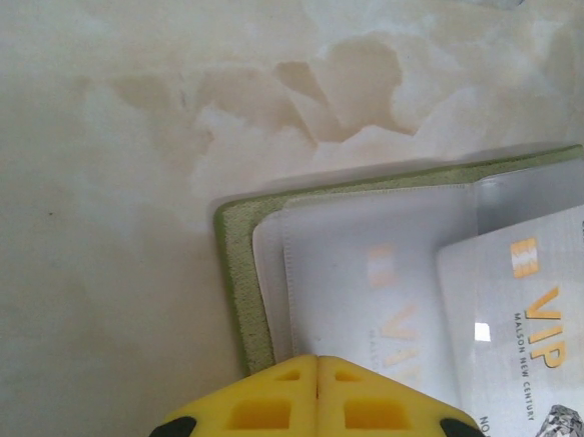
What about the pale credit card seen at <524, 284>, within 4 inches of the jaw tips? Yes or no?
Yes
